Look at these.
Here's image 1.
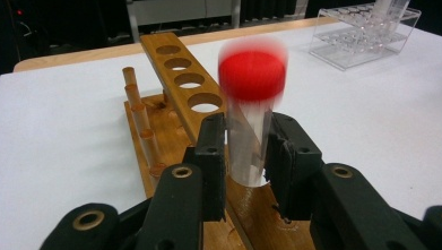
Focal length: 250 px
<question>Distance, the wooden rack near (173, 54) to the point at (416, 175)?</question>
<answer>25.0 centimeters</answer>
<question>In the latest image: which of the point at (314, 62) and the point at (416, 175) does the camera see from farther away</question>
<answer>The point at (314, 62)</answer>
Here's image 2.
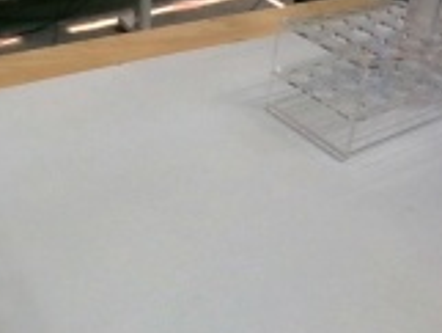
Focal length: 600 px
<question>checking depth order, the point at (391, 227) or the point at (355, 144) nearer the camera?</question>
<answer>The point at (391, 227)</answer>
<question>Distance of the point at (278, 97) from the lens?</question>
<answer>46.4 centimeters</answer>
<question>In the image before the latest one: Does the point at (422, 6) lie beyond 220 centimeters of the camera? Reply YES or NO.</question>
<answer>NO</answer>
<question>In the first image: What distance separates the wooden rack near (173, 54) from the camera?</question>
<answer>21.3 centimeters</answer>
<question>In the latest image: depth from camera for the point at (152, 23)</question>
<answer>212.2 centimeters</answer>
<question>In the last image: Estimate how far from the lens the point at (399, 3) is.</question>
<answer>47.2 centimeters</answer>
